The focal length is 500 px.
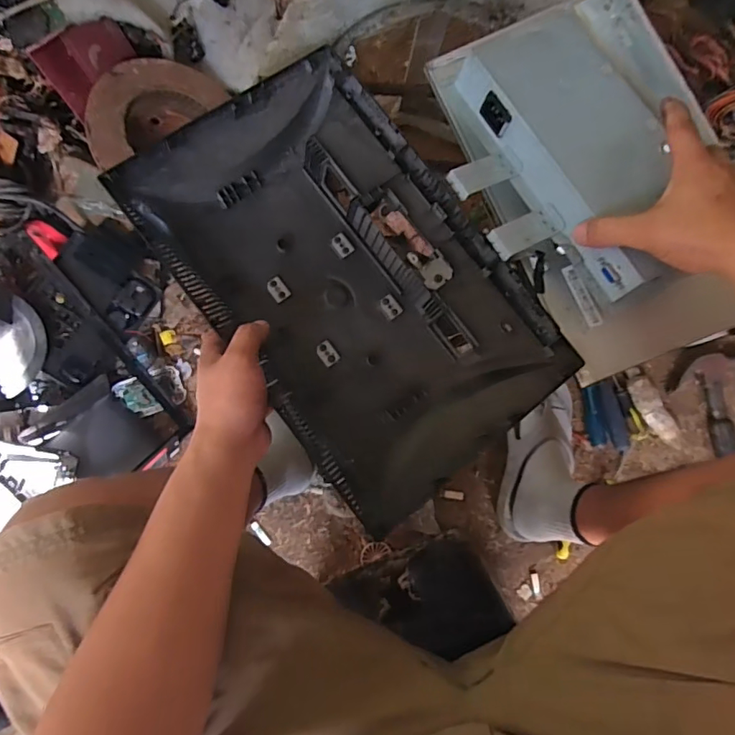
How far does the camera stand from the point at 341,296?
0.47 metres

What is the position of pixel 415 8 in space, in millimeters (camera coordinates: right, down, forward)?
(50, -378, 527)

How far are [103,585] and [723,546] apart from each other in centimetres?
42.7

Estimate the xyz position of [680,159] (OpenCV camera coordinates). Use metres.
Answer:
(0.240, -0.159, 0.383)

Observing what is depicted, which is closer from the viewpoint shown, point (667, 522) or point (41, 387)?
point (667, 522)

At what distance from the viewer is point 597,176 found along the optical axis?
0.40 metres

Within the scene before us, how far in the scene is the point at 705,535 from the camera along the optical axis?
37.1cm

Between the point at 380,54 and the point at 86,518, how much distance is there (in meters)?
0.90

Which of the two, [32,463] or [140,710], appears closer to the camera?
[140,710]

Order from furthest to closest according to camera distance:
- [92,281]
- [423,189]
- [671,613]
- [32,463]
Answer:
[92,281] → [32,463] → [423,189] → [671,613]

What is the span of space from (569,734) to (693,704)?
0.08 meters

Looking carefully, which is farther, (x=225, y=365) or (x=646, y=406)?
(x=646, y=406)

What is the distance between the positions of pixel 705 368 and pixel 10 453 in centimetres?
103.1

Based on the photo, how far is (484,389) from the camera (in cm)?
45.0

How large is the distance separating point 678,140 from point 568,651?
0.41 m

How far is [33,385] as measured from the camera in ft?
2.39

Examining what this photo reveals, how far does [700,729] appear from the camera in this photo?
1.045 feet

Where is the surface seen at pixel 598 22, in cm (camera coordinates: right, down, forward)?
(23.0, -34.4, 49.9)

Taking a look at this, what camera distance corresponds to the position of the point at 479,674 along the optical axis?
0.40 m

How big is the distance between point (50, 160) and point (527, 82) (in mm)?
714

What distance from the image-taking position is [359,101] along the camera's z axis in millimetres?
470

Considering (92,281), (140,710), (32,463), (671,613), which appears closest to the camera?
(140,710)

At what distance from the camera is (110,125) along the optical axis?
2.341ft
